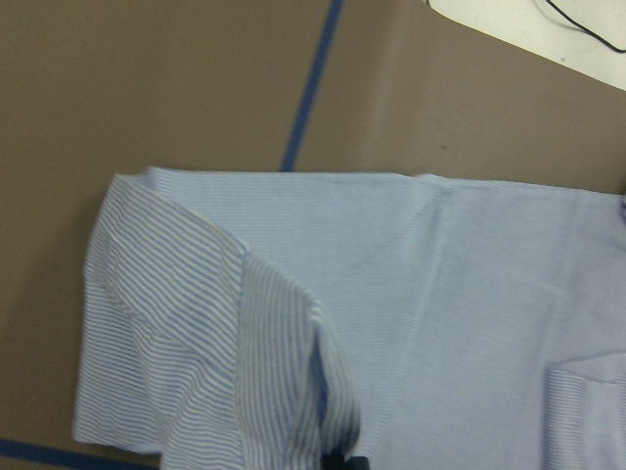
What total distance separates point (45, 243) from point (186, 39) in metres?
0.174

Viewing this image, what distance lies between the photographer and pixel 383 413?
330 mm

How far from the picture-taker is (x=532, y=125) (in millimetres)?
398

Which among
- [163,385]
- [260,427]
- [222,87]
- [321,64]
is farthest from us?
[321,64]

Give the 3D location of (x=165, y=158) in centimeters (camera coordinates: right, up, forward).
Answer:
(-10.4, 5.6, 32.0)

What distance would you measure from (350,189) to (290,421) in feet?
0.708

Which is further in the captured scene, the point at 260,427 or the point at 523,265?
the point at 523,265

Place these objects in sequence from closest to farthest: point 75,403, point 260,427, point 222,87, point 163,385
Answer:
point 260,427 < point 163,385 < point 75,403 < point 222,87

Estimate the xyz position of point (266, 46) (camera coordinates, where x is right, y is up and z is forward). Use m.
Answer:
(-0.036, 0.147, 0.350)

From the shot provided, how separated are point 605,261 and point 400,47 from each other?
0.256m

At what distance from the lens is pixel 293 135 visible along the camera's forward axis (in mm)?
345

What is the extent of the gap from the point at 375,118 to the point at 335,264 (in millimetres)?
122

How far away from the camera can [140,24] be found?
0.329 metres

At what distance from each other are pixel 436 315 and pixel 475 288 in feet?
0.135

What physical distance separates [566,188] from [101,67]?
38.6 cm

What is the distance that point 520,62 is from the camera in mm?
405

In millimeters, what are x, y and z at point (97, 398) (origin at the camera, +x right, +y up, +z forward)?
(-136, -101, 286)

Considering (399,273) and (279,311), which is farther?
(399,273)

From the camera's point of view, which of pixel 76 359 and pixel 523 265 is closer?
pixel 76 359

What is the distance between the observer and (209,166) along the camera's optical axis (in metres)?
0.326

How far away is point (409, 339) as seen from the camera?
34.3 cm

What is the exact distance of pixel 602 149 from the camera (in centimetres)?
41.3

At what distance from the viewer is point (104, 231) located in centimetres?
26.3
